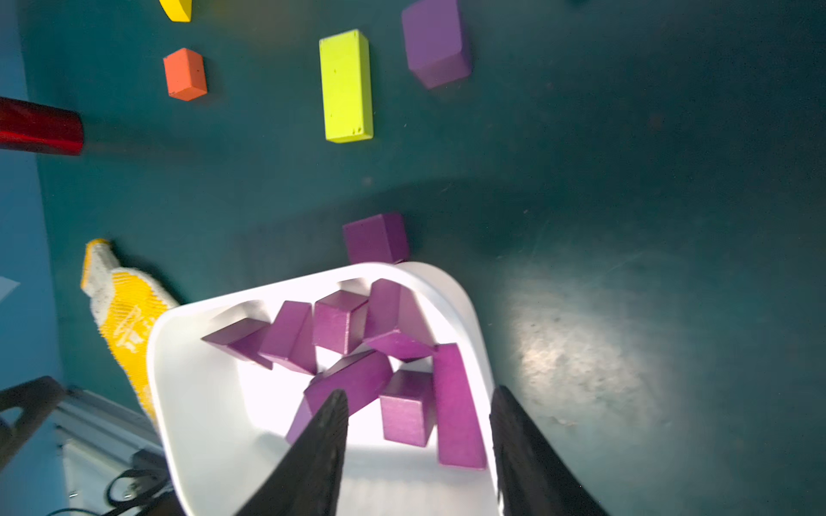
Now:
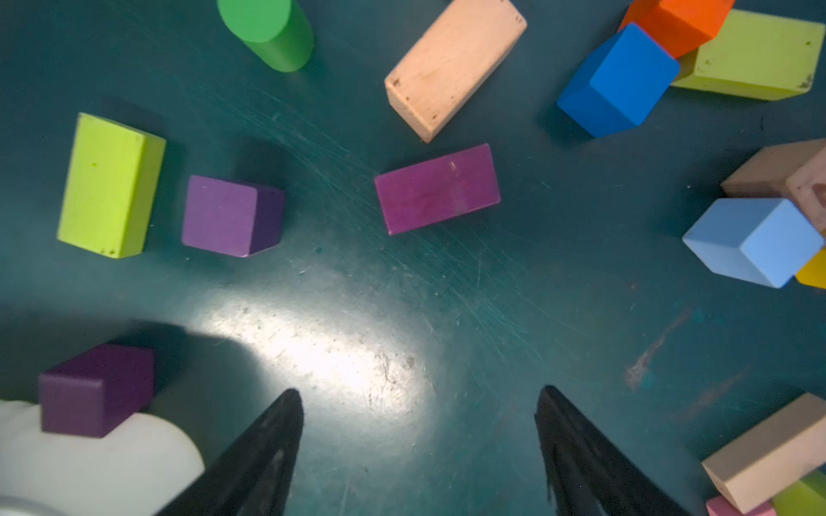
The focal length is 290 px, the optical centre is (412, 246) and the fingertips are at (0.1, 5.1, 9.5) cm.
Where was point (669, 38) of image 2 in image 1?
out of view
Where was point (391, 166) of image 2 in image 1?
out of view
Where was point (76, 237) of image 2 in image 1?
[336, 131]
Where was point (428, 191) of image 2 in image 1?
out of view
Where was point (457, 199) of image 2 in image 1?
out of view
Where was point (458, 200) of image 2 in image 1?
out of view
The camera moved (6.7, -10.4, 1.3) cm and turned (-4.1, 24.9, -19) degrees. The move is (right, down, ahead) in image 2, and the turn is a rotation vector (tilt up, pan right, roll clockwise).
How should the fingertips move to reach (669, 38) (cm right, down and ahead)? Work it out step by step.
In image 1: out of view, so can't triangulate
Estimated depth ~ 13.2 cm
Right of the camera ~ 11.8 cm
Down from the camera ~ -8.8 cm
From the fingertips = (right, down, depth) - fingertips = (11.8, -8.8, 13.2) - (0.1, 5.1, 9.5) = (11.7, -13.9, 3.7) cm
Between the fingers? no
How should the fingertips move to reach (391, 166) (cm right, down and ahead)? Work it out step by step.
In image 1: out of view, so can't triangulate
Estimated depth ~ 15.5 cm
Right of the camera ~ -1.1 cm
Down from the camera ~ -4.0 cm
From the fingertips = (right, down, depth) - fingertips = (-1.1, -4.0, 15.5) - (0.1, 5.1, 9.5) = (-1.2, -9.1, 6.0) cm
Between the fingers? no
